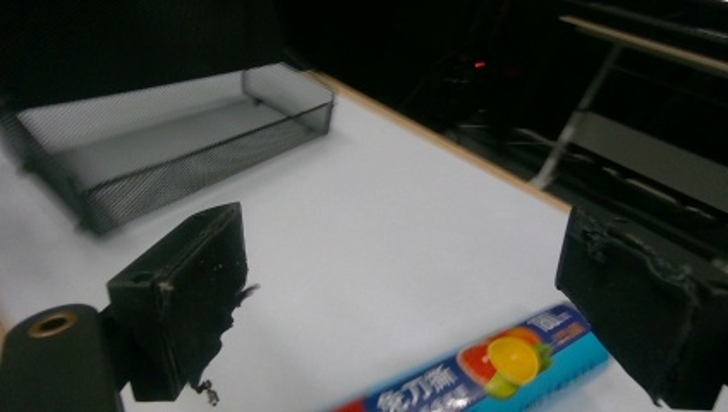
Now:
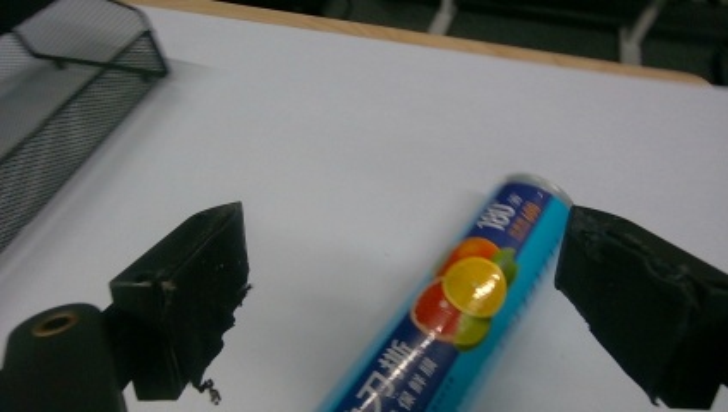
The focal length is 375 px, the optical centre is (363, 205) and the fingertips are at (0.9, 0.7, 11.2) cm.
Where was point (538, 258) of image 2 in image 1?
[570, 367]
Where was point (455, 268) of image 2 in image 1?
[501, 341]
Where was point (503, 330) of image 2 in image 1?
[528, 404]
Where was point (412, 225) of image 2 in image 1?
[469, 310]
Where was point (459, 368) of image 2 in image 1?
[484, 407]
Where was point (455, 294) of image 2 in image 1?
[496, 357]
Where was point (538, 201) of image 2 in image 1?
[581, 324]
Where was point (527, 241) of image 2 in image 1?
[565, 348]
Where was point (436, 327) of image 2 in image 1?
[474, 371]
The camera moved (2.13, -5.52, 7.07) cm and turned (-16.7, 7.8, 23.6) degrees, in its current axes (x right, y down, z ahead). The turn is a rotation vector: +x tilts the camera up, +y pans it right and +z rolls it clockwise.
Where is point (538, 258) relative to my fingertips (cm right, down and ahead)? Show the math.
Match in image 1: (570, 367)
Lens distortion: small
Without the rotation = (570, 367) rotated by (16.7, -7.8, -23.6) degrees = (522, 171)
Shift in y = 171 - 258 = -87 px
Pixels from centre = 171 - 205 = -34 px
Depth = (focal length * move down - pixels from centre * move ahead) / shift = (375 * (-5.52) - (-34) * 7.07) / (-87) = (-2070 - (-240.38)) / (-87) = -1829.62 / (-87) = 21.0 cm
Right of the camera = (x - centre x) * depth / focal length = (538 - 363) * 21.0 / 375 = 9.8 cm
Down from the camera = (y - centre y) * depth / focal length = (258 - 205) * 21.0 / 375 = 3.0 cm
From the fingertips = (right, down, depth) - fingertips = (9.8, 3.0, 21.0) - (0.9, 0.7, 11.2) = (8.9, 2.3, 9.8) cm
Is that point where the fingertips would close? no
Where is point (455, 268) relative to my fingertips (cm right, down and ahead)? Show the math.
Match in image 1: (501, 341)
Lens distortion: small
Without the rotation = (501, 341) rotated by (16.7, -7.8, -23.6) degrees = (460, 176)
Shift in y = 176 - 268 = -92 px
Pixels from centre = 176 - 205 = -29 px
Depth = (focal length * move down - pixels from centre * move ahead) / shift = (375 * (-5.52) - (-29) * 7.07) / (-92) = (-2070 - (-205.03)) / (-92) = -1864.97 / (-92) = 20.3 cm
Right of the camera = (x - centre x) * depth / focal length = (455 - 363) * 20.3 / 375 = 5.0 cm
Down from the camera = (y - centre y) * depth / focal length = (268 - 205) * 20.3 / 375 = 3.4 cm
From the fingertips = (right, down, depth) - fingertips = (5.0, 3.4, 20.3) - (0.9, 0.7, 11.2) = (4.1, 2.7, 9.1) cm
Is that point where the fingertips would close? no
